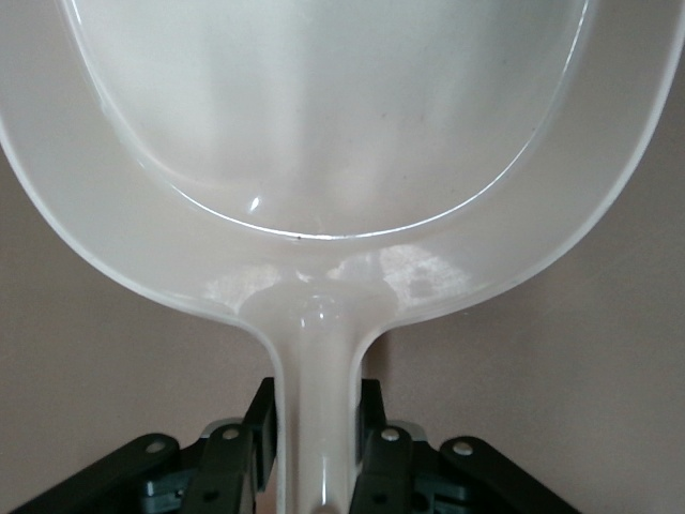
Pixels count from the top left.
Q1. distance from camera to the dustpan at <343, 161>? No need to be exact. Tell me briefly.
A1. About 17cm from the camera.

Q2. distance camera point <369, 138>
No need to be exact. Tell me briefly.
A2. Its depth is about 17cm.

Q3. Between point <659, 475> and point <366, 114>, what's closest to the camera? Tell me briefly.
A3. Point <366, 114> is closer to the camera.

Q4. Relative to point <283, 302>, how far back does point <614, 495> sit? No need to be exact. Tell me briefly.
A4. By about 8cm.

Q5. depth of point <441, 72>
No need to be exact. Tell me briefly.
A5. I'd estimate 16cm.

Q6. Checking: how far is point <366, 114> from point <369, 138>? No need to be exact. Tell me briefly.
A6. That's roughly 1cm.

Q7. Tell me the distance from the viewpoint to point <375, 31>. No need to be exact. Tell me briefly.
A7. 16cm.

Q8. How much is the distance from the dustpan at <343, 161> to point <375, 31>? No need to be exact. Tell me briefly.
A8. Straight line: 5cm.

